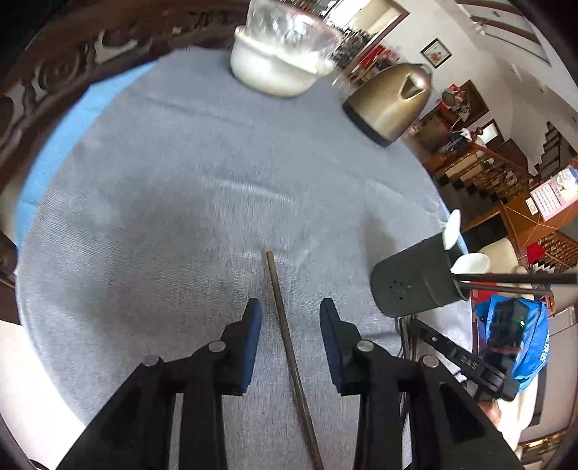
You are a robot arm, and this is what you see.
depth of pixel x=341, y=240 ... 24.8 cm
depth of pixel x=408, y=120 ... 39.1 cm
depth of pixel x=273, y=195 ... 22.1 cm
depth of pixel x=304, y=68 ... 25.6 cm
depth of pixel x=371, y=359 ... 6.9 cm
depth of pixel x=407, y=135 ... 314.4 cm
